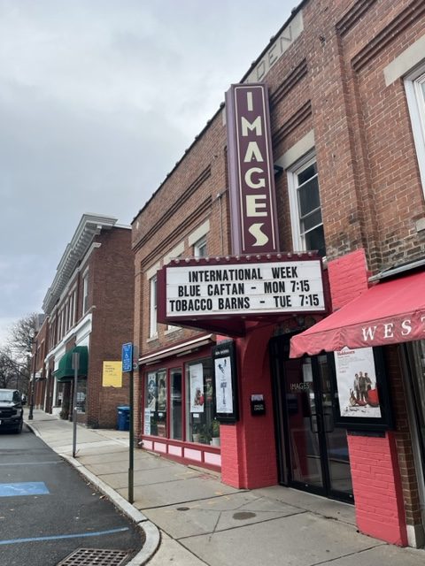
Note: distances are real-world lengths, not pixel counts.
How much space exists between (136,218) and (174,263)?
892cm

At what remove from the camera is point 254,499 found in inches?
288

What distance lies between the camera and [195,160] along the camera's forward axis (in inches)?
450

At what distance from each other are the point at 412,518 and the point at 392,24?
6321mm

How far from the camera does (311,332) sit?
509 cm

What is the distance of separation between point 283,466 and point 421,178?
5430 mm

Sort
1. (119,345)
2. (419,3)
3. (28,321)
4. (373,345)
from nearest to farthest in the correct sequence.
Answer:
(373,345) < (419,3) < (119,345) < (28,321)

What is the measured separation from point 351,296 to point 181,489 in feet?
15.6

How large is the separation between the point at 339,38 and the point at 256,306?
4.39 meters

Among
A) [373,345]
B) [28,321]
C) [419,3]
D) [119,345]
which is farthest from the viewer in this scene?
[28,321]

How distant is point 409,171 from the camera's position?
584 cm

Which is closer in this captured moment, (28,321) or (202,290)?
(202,290)

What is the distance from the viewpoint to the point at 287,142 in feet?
27.2

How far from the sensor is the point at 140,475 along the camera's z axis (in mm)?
9570

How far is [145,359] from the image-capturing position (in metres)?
13.4

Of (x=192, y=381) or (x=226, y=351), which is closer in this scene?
(x=226, y=351)

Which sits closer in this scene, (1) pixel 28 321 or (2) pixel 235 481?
(2) pixel 235 481

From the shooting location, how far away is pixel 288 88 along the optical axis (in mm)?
8273

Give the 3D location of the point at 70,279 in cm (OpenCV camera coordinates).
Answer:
(-921, -20, 2936)

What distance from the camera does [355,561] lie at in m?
4.68

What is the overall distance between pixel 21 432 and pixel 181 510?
16977mm

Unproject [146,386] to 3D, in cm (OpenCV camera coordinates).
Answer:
(-204, 322, 1404)

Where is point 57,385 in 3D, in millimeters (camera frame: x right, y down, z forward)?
(-10799, 7148, 31656)
